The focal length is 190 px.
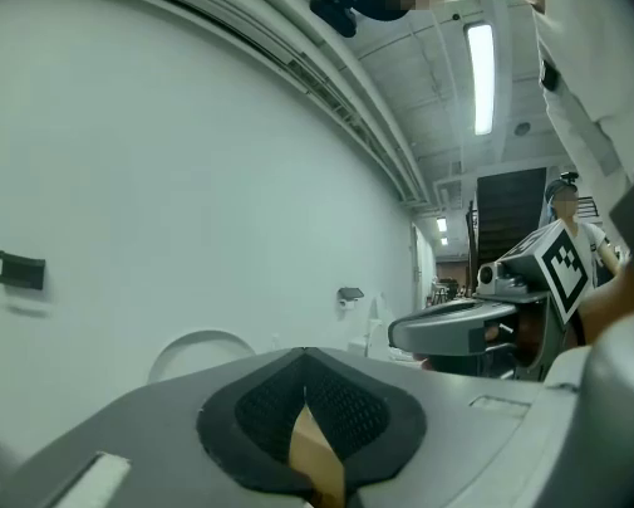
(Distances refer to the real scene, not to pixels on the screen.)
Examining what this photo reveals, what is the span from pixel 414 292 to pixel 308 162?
3.32 m

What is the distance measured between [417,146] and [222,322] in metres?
2.78

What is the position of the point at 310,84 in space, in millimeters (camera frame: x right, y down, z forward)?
(-17, -1365, 1218)

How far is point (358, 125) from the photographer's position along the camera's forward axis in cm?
162.4

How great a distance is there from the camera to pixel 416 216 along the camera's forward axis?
3.91 meters

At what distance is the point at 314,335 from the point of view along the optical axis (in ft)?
3.82

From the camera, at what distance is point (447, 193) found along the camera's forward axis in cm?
278.4

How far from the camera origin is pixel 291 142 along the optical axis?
1132 mm

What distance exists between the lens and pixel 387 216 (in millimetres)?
2491

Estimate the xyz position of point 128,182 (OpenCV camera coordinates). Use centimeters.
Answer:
(-65.0, -24.7, 44.9)

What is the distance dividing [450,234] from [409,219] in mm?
2228

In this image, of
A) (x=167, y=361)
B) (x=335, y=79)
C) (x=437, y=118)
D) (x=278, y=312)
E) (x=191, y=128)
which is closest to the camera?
(x=167, y=361)

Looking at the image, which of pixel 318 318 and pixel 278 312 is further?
pixel 318 318

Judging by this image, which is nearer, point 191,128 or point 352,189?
point 191,128

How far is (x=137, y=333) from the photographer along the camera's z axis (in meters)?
0.45

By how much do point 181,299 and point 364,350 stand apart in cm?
104.6

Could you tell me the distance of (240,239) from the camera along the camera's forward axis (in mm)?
811
